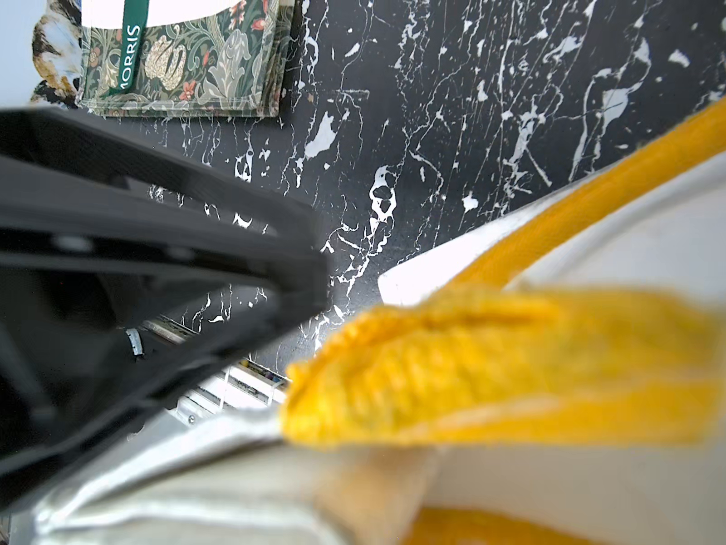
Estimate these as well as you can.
camera to the spot at pixel (486, 162) distance pls
[meters] Roughly is fine. Leave out the unit. 0.23
Which is nearest the camera out of the spot at pixel (204, 116) and the spot at pixel (333, 133)? spot at pixel (333, 133)
How far is it from the spot at pixel (98, 52) over to the spot at pixel (46, 61) (meters)? Roughly is fine. Leave out the unit. 0.17
Is the spot at pixel (46, 61) at less than 0.86 meters from the camera? yes
What is the distance between the camera and the spot at pixel (98, 52) (meters)? Roughly is fine. Leave out the unit. 0.42
Distance of the spot at pixel (396, 182) from the lens (meters)? Roughly is fine. Leave out the unit. 0.26
